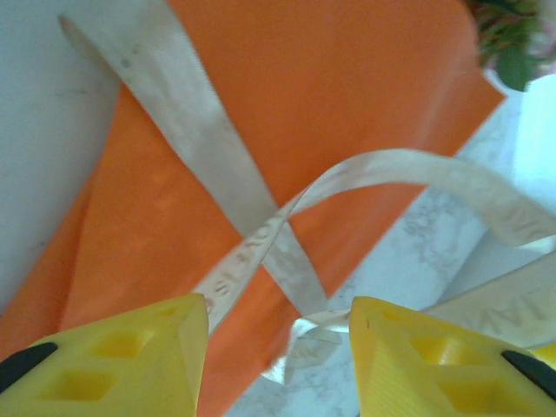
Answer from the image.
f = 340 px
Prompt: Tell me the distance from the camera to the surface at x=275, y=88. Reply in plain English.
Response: The camera sees the surface at x=275, y=88 at a depth of 15.1 cm.

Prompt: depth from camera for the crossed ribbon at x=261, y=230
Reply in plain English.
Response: Measured from the camera, the crossed ribbon at x=261, y=230 is 18.2 cm away.

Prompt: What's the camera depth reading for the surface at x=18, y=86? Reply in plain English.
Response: The camera is separated from the surface at x=18, y=86 by 11.0 cm.

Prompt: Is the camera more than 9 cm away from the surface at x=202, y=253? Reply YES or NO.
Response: YES

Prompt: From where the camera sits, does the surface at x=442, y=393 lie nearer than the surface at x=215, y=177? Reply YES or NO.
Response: YES

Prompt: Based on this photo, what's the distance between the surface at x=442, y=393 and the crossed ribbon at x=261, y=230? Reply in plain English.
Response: The 3D distance between the surface at x=442, y=393 and the crossed ribbon at x=261, y=230 comes to 13.5 cm.

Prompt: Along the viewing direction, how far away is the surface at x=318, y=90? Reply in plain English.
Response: The photo places the surface at x=318, y=90 at a depth of 16.6 cm.

